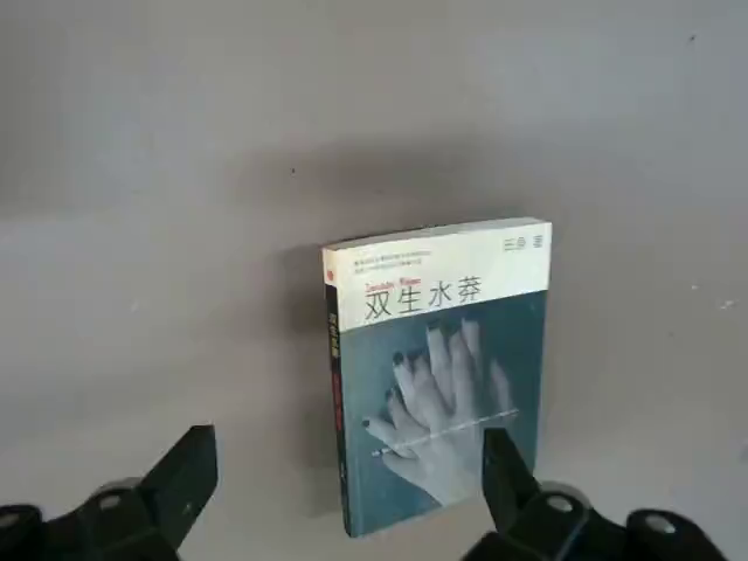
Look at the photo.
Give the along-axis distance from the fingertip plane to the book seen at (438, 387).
About 16.0 cm.

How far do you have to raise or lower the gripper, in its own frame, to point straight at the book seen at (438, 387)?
Down 4.0 cm.

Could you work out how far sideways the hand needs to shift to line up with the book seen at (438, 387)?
Right 5.0 cm.

